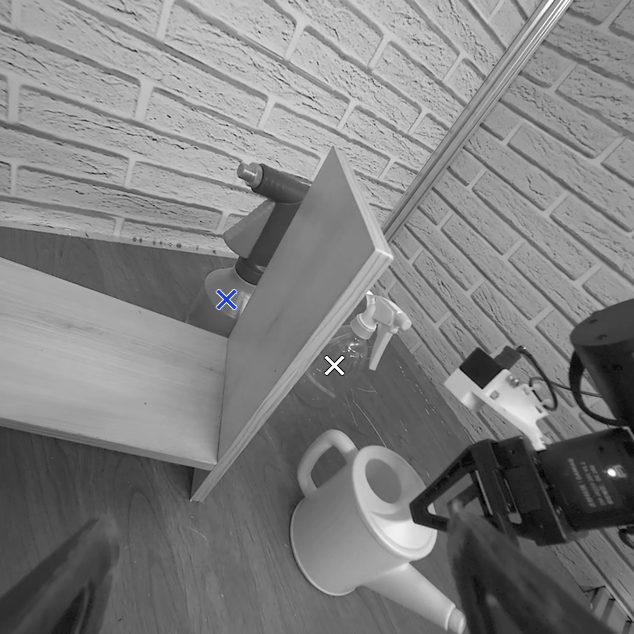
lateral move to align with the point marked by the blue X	left: 7 cm
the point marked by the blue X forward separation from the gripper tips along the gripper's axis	32 cm
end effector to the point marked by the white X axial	34 cm
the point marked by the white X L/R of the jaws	right
